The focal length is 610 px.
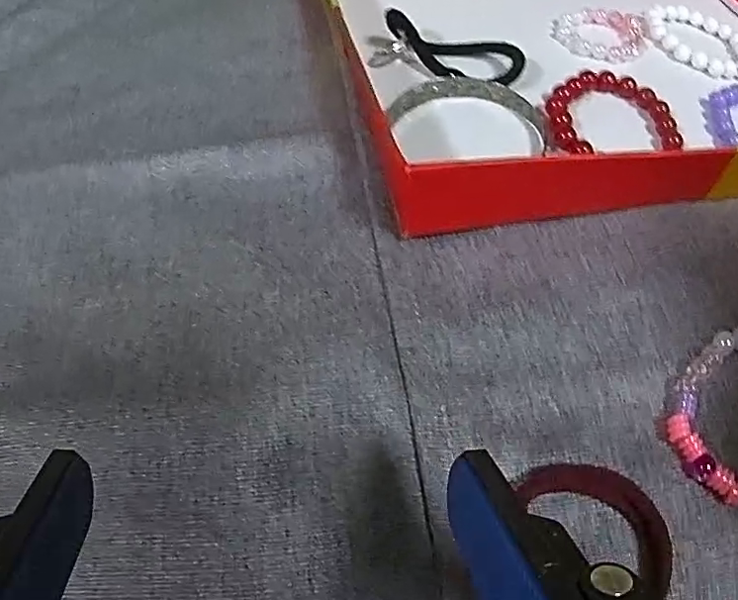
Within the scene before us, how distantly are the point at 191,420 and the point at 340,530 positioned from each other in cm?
5.3

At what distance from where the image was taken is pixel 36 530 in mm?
80

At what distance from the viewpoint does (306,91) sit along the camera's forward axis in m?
0.261

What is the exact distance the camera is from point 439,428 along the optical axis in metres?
0.163

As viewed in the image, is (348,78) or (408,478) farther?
(348,78)

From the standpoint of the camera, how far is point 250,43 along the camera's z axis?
11.40 inches

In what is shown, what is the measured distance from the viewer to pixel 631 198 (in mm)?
204

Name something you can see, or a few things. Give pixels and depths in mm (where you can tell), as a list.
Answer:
- pink-and-lilac bead bracelet (734, 415)
- grey blanket (69, 265): 202 mm

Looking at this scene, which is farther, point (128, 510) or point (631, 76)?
point (631, 76)

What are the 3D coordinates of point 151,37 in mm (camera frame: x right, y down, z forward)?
(-116, -148, 299)

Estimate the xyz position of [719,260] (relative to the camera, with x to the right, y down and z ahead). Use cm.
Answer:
(12.9, -1.4, 19.5)

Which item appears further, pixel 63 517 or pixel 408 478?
pixel 408 478

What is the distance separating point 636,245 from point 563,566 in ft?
0.480

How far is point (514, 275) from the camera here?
0.636 feet

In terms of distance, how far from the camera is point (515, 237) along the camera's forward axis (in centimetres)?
20.4

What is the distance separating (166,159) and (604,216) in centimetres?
17.3

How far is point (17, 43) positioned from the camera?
1.012 ft

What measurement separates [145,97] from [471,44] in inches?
6.08
